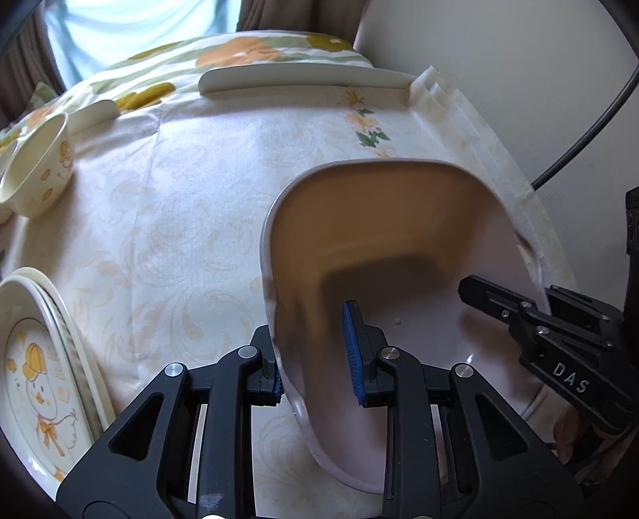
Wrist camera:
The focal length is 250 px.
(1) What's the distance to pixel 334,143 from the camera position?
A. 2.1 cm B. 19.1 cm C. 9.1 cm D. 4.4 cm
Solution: B
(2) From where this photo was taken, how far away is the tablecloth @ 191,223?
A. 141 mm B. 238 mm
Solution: A
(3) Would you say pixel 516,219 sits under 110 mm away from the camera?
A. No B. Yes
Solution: A
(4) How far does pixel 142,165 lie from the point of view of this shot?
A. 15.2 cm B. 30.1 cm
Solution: A
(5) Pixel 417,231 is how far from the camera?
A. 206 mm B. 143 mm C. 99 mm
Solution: B
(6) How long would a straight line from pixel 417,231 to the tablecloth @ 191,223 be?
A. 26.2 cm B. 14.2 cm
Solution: B
